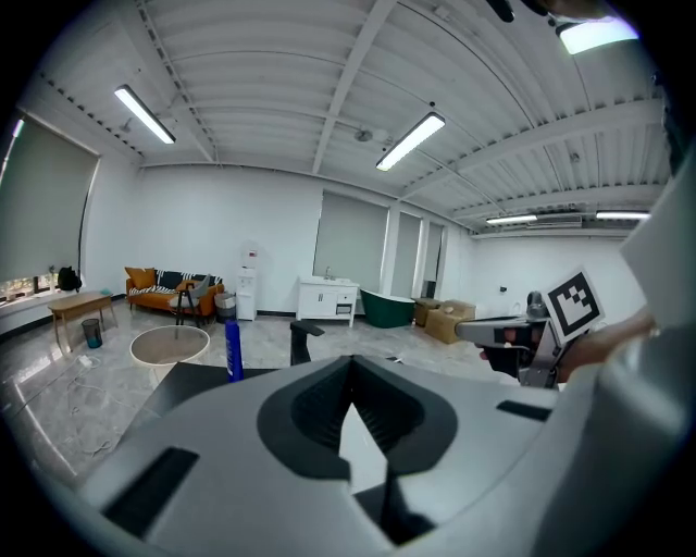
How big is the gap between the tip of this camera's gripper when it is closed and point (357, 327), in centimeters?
269.0

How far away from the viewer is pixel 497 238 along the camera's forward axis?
11.736 ft

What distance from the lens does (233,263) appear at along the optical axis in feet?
7.712

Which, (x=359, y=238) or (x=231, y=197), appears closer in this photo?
(x=231, y=197)

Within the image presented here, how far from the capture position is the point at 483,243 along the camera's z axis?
396.3cm

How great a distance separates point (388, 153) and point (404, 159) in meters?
0.602

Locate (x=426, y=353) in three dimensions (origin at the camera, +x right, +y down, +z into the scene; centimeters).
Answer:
(105.8, 101.5, 200.3)

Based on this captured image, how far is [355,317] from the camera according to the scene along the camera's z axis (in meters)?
3.157

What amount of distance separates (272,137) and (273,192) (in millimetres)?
899

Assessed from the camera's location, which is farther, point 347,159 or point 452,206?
point 452,206

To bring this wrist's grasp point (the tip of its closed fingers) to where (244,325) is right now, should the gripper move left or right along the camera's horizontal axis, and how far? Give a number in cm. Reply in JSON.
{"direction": "left", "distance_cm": 152.2}

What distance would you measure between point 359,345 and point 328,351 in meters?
0.451

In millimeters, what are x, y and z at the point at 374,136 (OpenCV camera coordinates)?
(266, -1483, 1384)

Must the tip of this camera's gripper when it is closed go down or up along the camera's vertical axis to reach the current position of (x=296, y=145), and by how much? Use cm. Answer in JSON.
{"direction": "up", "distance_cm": 196.8}

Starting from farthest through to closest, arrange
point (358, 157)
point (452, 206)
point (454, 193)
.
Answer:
1. point (452, 206)
2. point (454, 193)
3. point (358, 157)

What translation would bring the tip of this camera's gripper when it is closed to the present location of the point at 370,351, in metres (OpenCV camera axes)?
(0.258, 0.870, 1.843)

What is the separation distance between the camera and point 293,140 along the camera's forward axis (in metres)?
1.812

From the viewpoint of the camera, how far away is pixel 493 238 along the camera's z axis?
145.44 inches

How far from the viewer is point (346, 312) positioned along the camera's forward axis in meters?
2.667

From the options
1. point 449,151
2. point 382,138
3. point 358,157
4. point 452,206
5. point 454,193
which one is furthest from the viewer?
point 452,206

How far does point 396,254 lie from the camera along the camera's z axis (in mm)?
3417

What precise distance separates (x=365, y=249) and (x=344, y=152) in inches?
69.35

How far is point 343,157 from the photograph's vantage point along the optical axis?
85.40 inches

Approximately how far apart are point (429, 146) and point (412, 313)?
9.057ft

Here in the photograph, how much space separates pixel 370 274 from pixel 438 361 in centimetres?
201.3

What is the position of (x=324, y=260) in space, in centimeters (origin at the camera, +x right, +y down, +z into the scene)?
(-44.4, -32.9, 294.1)

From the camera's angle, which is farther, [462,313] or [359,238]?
[359,238]
